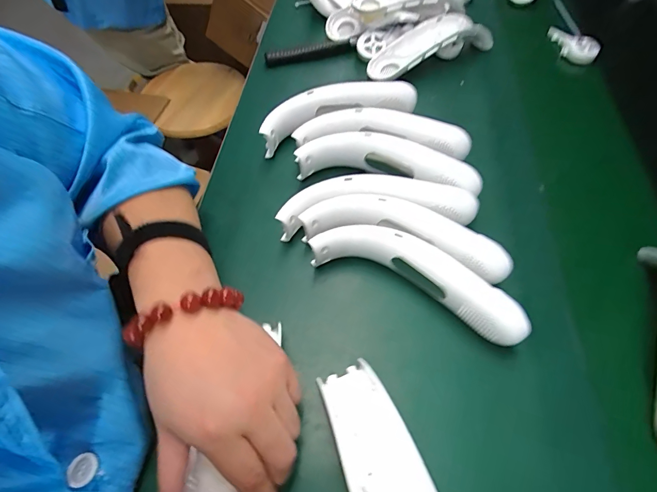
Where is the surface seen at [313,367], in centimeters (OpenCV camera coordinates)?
(-1.3, 10.8, 33.3)

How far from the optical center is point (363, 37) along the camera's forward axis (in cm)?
56.6

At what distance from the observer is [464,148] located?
420 millimetres

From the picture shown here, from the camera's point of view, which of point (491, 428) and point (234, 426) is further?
point (491, 428)

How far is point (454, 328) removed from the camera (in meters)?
0.350

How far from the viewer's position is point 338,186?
38.9cm

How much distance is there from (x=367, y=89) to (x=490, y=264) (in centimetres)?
26.1

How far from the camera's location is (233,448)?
22.2cm

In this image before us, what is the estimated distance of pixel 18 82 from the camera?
0.826 ft

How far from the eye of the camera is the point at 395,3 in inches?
21.56

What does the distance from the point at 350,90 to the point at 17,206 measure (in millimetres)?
363

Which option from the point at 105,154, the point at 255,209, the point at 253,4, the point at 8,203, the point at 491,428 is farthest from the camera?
the point at 253,4

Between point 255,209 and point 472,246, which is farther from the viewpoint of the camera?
point 255,209

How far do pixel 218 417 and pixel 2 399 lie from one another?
0.104m

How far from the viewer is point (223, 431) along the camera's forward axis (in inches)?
8.57

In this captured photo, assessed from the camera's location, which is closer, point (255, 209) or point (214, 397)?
point (214, 397)

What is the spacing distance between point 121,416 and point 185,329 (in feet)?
0.282

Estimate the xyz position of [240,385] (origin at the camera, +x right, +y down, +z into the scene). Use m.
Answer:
(-0.054, 0.086, 0.233)

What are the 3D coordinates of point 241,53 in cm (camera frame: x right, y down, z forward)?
(-21.4, -47.6, 93.2)

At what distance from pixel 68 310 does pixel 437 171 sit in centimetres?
34.0

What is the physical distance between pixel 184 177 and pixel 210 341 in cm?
16.0

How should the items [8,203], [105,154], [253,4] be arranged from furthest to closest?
[253,4] > [105,154] > [8,203]

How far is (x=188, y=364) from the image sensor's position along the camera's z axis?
23.4 centimetres
